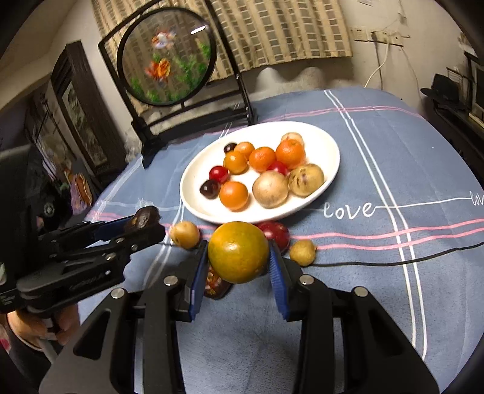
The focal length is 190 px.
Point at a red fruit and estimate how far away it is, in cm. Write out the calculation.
Location: (276, 232)
Opposite edges: (265, 221), (289, 245)
Span in pixels = sqrt((289 - 265)**2 + (245 - 221)**2) = 34 px
Real span ~ 3.4 cm
Depth = focal length * real span / span in pixels = 190 * 3.4 / 34 = 19.0 cm
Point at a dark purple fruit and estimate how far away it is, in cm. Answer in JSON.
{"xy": [210, 189], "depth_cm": 27.3}
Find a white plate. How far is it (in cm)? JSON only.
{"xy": [320, 145], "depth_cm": 27.1}
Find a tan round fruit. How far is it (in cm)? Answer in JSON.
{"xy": [185, 234], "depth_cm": 21.8}
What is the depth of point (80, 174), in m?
1.373
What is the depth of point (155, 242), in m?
0.150
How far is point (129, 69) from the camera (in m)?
0.364
